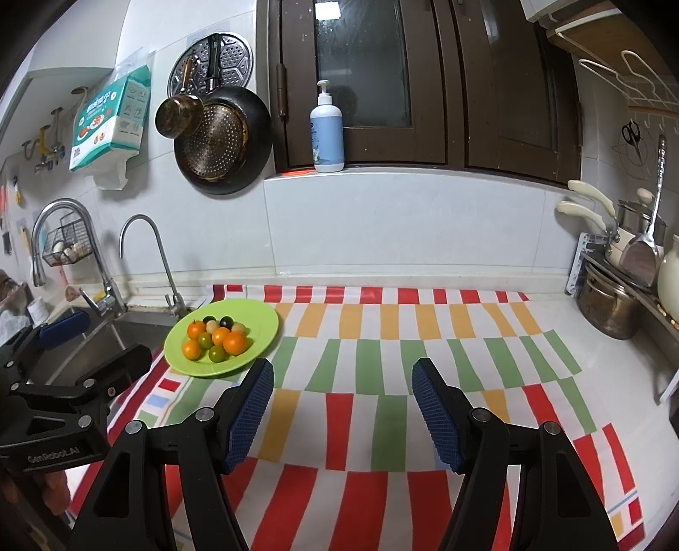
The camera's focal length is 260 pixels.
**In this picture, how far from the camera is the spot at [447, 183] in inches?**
17.6

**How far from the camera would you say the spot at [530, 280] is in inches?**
19.3

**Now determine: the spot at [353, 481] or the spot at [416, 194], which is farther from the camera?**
spot at [416, 194]

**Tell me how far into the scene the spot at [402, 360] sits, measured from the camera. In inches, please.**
14.4

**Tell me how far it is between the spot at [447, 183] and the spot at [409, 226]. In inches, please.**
4.5

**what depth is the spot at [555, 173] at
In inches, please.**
17.6

